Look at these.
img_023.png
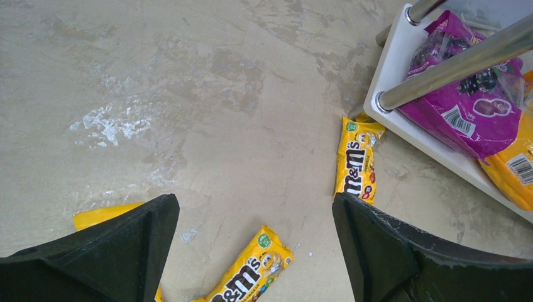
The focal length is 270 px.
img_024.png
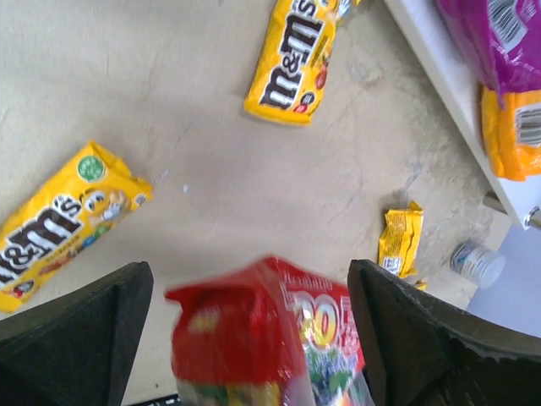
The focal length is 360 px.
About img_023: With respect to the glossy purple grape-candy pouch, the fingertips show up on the left side of the frame.
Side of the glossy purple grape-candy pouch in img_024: right.
